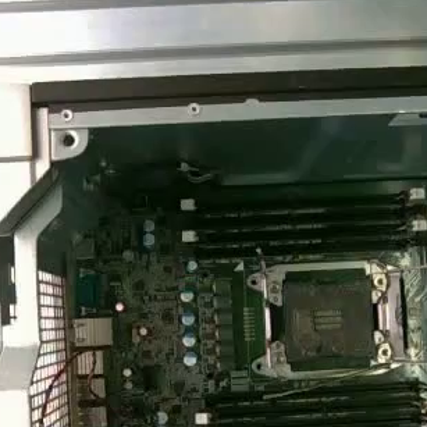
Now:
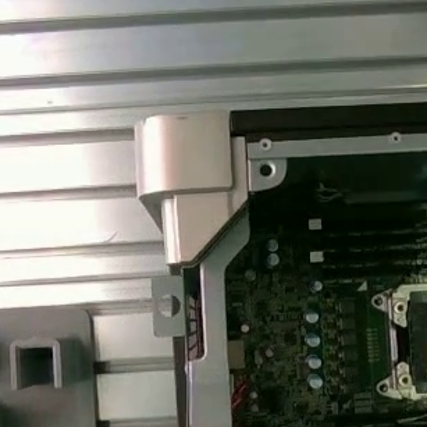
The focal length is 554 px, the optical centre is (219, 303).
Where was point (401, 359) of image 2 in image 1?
[275, 338]
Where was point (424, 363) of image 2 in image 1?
[299, 342]
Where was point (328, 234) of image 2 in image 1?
[204, 215]
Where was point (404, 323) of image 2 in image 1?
[279, 302]
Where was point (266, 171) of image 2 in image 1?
[69, 141]
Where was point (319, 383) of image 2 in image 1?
[193, 361]
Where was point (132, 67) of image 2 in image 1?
[20, 52]
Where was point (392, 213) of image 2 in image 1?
[269, 194]
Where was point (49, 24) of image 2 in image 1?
out of view
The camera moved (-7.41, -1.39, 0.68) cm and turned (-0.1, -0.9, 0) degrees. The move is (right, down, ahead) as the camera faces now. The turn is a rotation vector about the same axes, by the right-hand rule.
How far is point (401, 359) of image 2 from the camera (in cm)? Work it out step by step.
Same point in image 1: (275, 338)
Lens distortion: small
Corrected for the turn = (275, 338) rotated by (0.1, 0.9, 0) degrees = (284, 337)
Disparity in x = 284 - 401 = -117 px
Pixels from centre = 284 - 219 = 65 px
Depth = (focal length × move right - pixels from centre × move ahead) / disparity = (554 × (-7.41) - 65 × 0.68) / (-117) = (-4105.14 - 44.2) / (-117) = -4149.34 / (-117) = 35.5 cm
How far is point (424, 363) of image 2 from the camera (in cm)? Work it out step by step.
Same point in image 1: (299, 342)
Lens distortion: small
Corrected for the turn = (299, 342) rotated by (0.1, 0.9, 0) degrees = (308, 341)
Disparity in x = 308 - 424 = -116 px
Pixels from centre = 308 - 219 = 89 px
Depth = (focal length × move right - pixels from centre × move ahead) / disparity = (554 × (-7.41) - 89 × 0.68) / (-116) = (-4105.14 - 60.52) / (-116) = -4165.66 / (-116) = 35.9 cm
